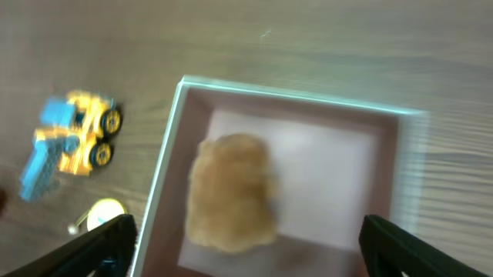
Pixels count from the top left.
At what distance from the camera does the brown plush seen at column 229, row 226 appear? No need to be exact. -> around 8 in
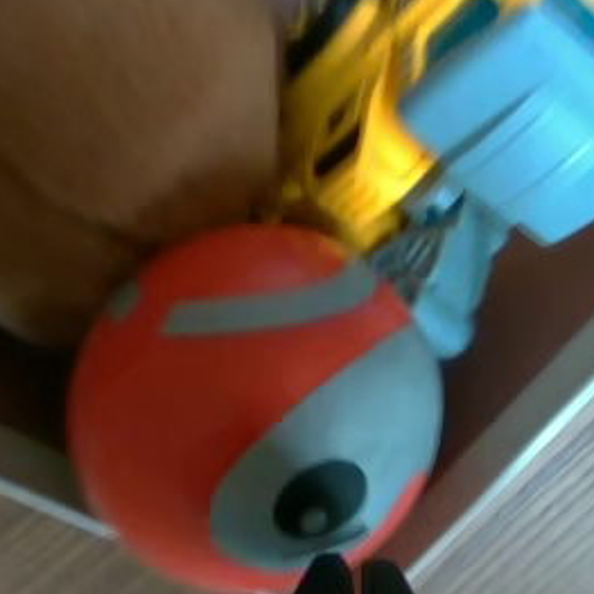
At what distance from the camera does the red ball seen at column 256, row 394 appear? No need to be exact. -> around 4 in
